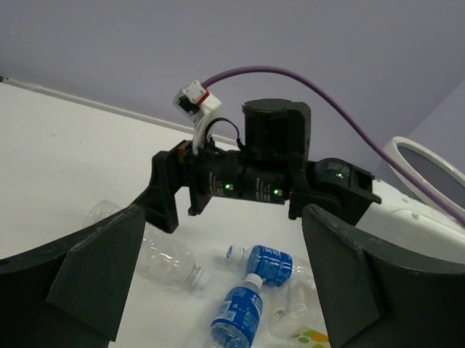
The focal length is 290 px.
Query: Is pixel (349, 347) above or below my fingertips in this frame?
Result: below
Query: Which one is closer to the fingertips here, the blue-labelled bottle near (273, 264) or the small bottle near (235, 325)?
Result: small bottle
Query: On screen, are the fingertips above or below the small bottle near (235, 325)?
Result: above
